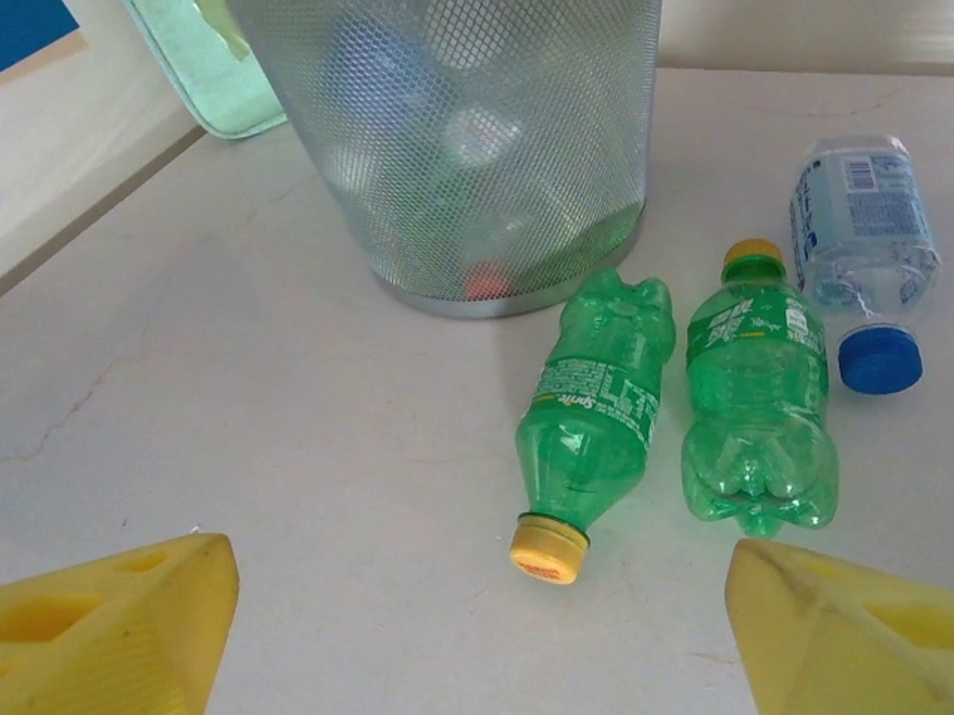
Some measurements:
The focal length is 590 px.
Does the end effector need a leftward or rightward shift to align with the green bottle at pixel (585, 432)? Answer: My answer: right.
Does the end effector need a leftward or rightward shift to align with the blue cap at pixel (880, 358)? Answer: My answer: right.
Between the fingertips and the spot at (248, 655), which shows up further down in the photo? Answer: In the photo, the spot at (248, 655) appears further down.
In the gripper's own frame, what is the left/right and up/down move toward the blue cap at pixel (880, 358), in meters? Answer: Move the gripper 0.184 m right and 0.048 m down.
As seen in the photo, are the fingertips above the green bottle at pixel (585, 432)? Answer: No.
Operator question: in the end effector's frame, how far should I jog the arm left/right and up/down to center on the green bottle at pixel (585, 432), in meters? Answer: Shift 0.045 m right and 0.069 m down.
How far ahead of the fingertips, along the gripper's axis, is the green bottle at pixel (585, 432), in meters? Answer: 0.141 m in the pointing direction.
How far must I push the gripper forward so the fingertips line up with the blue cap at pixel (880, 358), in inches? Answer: 6.8 in or so.
